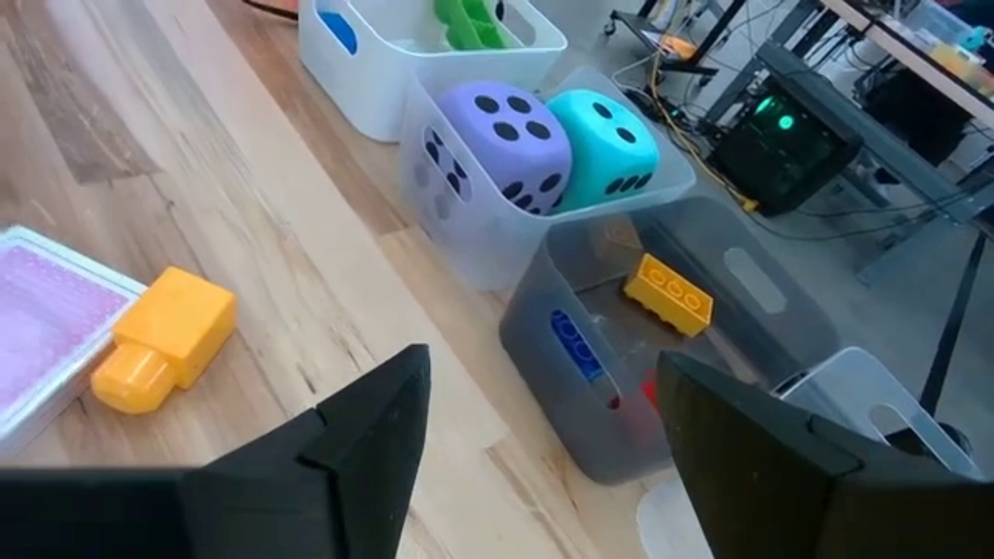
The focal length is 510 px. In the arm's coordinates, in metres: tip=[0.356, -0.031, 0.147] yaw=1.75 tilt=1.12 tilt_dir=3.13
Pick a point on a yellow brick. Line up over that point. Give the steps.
Yellow brick: pixel (163, 337)
Going straight down, the gripper lands at: (383, 547)
Gap right in the image ≈ -0.110 m
Gap up in the image ≈ 0.061 m
Image right, in the arm's axes = (cos(yaw), sin(yaw)) = (cos(1.75), sin(1.75)) = (-0.178, 0.984)
Image up, in the arm's axes = (-sin(yaw), cos(yaw)) = (-0.984, -0.178)
Move = gap right × image right + gap up × image up = -0.110 × (-0.178, 0.984) + 0.061 × (-0.984, -0.178) = (-0.040, -0.119) m
New position = tip + move = (0.356, -0.031) + (-0.040, -0.119) = (0.316, -0.150) m
Distance to move = √((-0.040)² + (-0.119)²) = 0.126 m
Lined up before moving (within 0.02 m)? 0.126 ≥ 0.02, so no
